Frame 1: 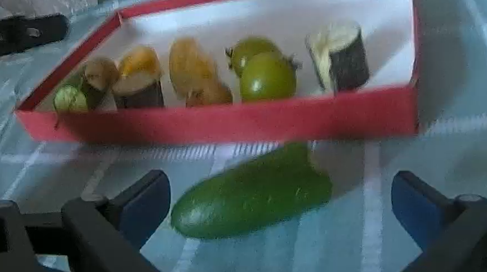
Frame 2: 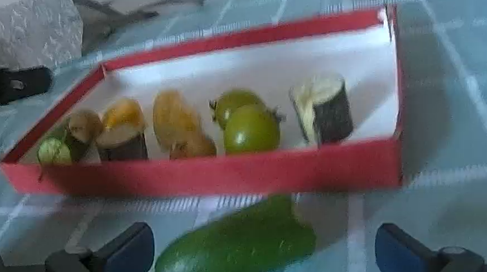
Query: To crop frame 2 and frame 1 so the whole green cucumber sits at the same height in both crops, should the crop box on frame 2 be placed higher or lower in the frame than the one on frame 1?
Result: lower
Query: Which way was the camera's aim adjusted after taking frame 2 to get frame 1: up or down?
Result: down
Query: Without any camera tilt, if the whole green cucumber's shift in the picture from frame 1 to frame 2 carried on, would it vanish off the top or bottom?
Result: bottom
